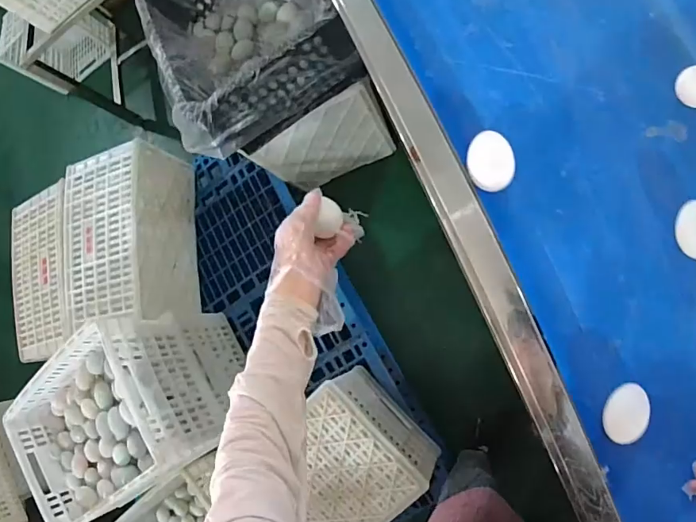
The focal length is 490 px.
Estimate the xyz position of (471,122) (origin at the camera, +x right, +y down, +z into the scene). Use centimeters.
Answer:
(12.3, -15.0, 49.1)

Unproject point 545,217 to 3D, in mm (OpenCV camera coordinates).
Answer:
(196, -48, 463)

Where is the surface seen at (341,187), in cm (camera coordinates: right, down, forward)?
(-2.6, -23.0, 152.8)

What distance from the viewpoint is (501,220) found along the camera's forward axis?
18.65 inches

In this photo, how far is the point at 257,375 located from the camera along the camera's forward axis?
16.23 inches

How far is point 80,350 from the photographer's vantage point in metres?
0.903

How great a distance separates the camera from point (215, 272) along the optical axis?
1.374 m

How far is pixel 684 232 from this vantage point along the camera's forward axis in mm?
404

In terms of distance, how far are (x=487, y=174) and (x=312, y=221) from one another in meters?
0.199

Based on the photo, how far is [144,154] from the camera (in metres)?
1.160

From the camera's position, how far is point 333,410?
98.1cm

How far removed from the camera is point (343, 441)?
966 millimetres

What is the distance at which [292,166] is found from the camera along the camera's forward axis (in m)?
1.255
